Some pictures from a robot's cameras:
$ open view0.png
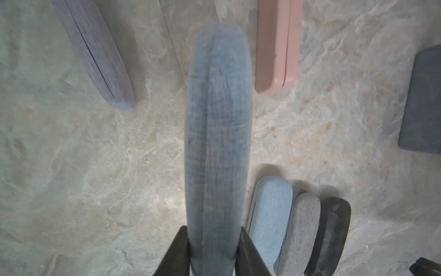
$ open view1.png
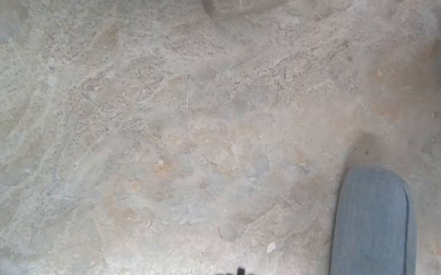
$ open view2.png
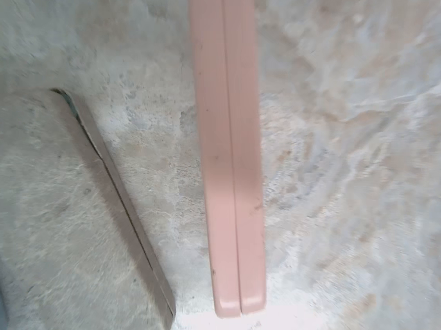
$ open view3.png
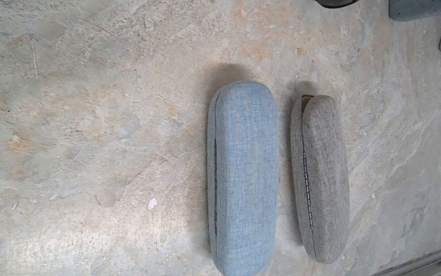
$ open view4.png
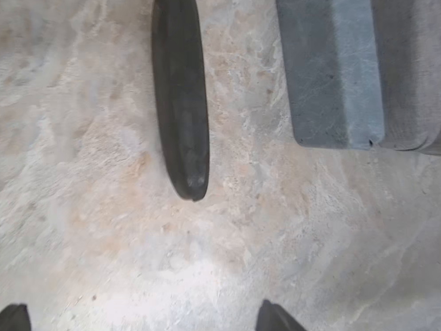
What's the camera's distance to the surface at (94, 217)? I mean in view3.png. ~21.5 cm.
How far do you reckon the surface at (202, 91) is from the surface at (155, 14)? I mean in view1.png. ~6.5 cm.
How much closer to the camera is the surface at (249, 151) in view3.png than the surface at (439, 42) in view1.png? 7.9 cm.
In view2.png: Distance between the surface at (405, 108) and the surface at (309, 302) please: ~16.7 cm.
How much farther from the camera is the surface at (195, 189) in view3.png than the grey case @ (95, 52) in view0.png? 10.3 cm.
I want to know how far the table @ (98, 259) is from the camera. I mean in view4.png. ~24.5 cm.
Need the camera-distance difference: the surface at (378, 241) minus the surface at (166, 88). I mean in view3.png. ~20.2 cm.
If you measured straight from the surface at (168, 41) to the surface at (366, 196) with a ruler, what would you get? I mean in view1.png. ~19.2 cm.
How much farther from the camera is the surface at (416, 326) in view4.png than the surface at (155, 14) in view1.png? 12.7 cm.
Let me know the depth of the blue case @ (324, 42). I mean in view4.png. ~23.8 cm.
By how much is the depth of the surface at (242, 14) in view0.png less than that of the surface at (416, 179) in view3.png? 24.0 cm.
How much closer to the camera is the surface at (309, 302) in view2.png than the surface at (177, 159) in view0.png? 4.6 cm.
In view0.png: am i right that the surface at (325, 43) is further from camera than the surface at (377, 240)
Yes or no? No.
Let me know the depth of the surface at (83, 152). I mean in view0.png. ~23.3 cm.
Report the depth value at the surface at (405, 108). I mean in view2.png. ~19.4 cm.
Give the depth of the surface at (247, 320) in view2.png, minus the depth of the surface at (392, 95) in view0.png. -7.0 cm.
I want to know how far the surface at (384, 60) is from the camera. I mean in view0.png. ~26.4 cm.
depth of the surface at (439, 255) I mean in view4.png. ~38.3 cm.
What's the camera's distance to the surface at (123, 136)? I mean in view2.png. ~19.0 cm.
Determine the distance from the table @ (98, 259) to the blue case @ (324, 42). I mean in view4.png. ~24.1 cm.
